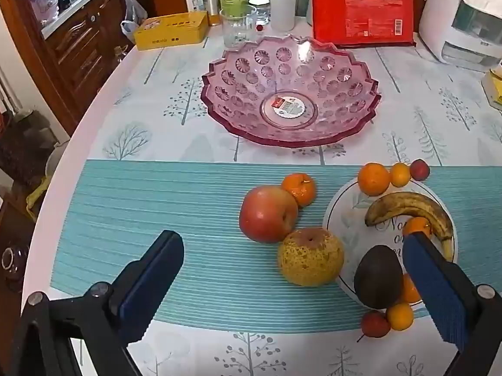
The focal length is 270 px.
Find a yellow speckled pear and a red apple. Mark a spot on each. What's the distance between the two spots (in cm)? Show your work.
Yellow speckled pear: at (312, 255), depth ≈ 25.5 cm
Red apple: at (268, 213), depth ≈ 28.2 cm
Gap in the image plane ≈ 5.8 cm
Depth gap = 28.2 - 25.5 = 2.7 cm
Total distance = sqrt(gap in the image plane^2 + depth gap^2) = sqrt(5.8^2 + 2.7^2) = 6.4 cm
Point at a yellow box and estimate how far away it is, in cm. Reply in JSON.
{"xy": [184, 28], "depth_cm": 54.7}
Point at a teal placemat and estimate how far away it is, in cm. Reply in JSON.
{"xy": [230, 284], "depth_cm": 28.3}
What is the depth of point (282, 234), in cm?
28.9
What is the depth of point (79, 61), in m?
1.05
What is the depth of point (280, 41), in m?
0.48
